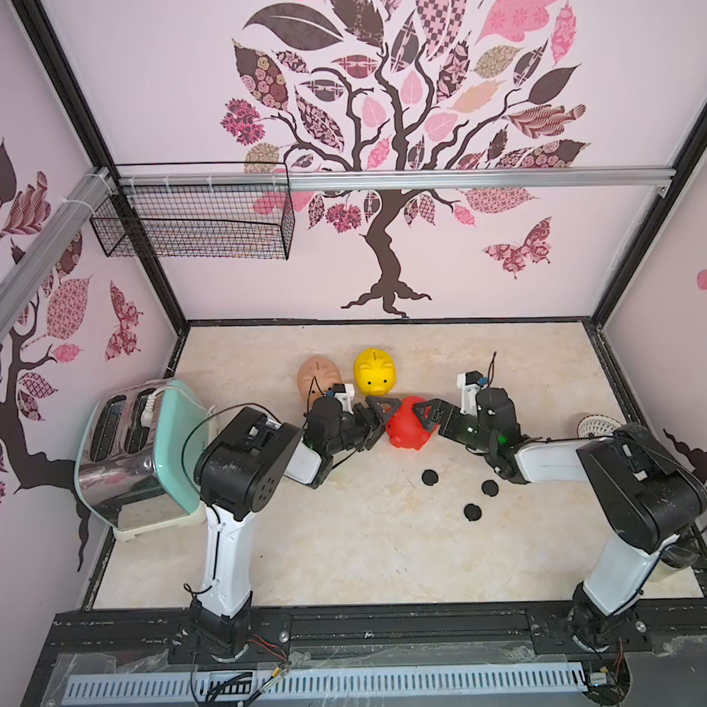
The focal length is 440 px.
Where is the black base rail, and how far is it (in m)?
(493, 634), 0.764 m
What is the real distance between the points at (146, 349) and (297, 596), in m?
0.684
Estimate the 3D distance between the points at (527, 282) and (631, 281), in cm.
25.6
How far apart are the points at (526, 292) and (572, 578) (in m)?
0.724
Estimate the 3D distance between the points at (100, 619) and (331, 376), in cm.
61.0
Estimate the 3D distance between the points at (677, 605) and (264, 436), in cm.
79.0
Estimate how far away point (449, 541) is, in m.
0.861
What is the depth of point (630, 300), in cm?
116.6
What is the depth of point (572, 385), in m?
1.099
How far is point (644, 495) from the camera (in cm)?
50.2
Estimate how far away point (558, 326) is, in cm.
124.8
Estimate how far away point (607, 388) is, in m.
1.097
